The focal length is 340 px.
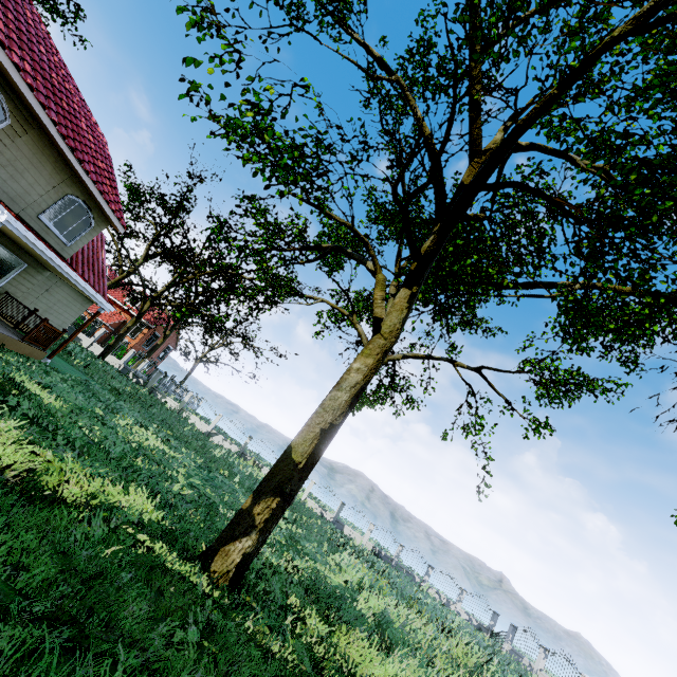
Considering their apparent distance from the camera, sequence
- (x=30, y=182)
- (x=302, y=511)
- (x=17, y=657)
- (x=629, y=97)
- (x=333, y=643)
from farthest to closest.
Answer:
(x=302, y=511)
(x=30, y=182)
(x=629, y=97)
(x=333, y=643)
(x=17, y=657)

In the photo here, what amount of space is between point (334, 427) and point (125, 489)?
4334 millimetres

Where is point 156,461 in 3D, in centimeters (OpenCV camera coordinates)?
(-512, 346, 949)

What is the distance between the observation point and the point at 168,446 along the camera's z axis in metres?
13.9

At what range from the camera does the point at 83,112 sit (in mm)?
14062

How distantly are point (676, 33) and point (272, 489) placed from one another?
1377 centimetres

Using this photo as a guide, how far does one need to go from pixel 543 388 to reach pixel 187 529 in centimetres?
2693

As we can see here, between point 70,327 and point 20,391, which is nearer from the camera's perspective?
point 20,391

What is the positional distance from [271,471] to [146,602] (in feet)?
10.4

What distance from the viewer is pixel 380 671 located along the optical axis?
20.8 ft

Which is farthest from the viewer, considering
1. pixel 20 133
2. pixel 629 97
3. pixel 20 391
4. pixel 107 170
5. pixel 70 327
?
pixel 70 327

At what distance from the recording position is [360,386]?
7785mm

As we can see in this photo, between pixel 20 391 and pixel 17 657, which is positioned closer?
pixel 17 657

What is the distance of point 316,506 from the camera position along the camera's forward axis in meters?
28.4

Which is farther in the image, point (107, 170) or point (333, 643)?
point (107, 170)

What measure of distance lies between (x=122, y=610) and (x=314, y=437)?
3982mm

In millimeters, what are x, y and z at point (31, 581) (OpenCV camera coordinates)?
(-2842, 2245, 3131)

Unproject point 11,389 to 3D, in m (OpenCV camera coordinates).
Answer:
(-7.04, 1.10, 7.28)

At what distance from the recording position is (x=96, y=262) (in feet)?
62.4

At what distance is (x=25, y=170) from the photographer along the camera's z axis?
11.4 metres

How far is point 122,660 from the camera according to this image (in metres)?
2.92

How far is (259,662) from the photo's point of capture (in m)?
4.18

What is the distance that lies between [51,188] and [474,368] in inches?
996
